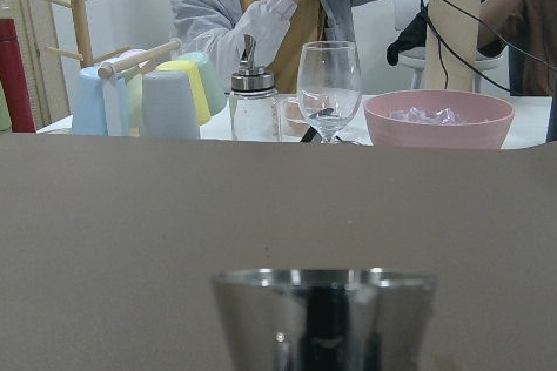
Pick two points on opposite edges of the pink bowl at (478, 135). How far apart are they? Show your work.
Actual span ≈ 17.6 cm
Edges: (365, 116), (510, 121)
Apparent span = √((510 − 365)² + (121 − 116)²) = 145 px
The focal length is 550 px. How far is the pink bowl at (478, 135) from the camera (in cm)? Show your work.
Depth = focal length × actual span / apparent span = 550 × 17.6 / 145 = 66.8 cm
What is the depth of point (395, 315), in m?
0.205
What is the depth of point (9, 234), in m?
0.405
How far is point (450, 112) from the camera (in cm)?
79.8
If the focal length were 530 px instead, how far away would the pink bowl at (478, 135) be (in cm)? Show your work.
Depth = focal length × actual span / apparent span = 530 × 17.6 / 145 = 64.3 cm
